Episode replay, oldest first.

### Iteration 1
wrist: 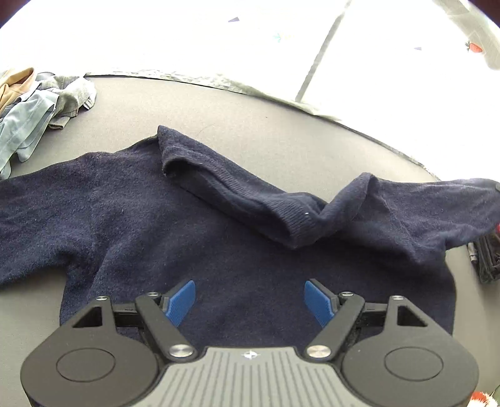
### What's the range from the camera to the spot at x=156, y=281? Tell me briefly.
Depth: 0.21 meters.


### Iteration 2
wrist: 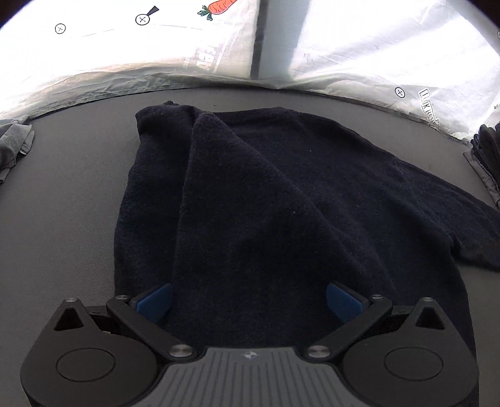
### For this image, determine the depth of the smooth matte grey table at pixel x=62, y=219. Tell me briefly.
0.20 meters or so.

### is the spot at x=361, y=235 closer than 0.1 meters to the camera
No

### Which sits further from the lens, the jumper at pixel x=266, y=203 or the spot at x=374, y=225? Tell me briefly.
Probably the spot at x=374, y=225.

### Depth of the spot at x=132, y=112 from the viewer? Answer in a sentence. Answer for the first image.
The camera is 0.34 meters from the spot at x=132, y=112.

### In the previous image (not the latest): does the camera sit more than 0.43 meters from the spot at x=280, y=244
No

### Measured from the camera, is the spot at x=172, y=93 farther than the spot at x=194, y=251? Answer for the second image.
Yes

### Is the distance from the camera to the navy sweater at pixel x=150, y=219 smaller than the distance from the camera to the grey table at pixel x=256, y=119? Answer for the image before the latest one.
Yes

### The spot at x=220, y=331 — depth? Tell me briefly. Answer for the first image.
Close to 0.20 meters.

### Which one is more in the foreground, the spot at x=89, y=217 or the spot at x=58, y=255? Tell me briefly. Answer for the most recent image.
Looks like the spot at x=58, y=255.

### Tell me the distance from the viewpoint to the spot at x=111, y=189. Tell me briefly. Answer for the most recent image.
Estimated at 0.23 meters.

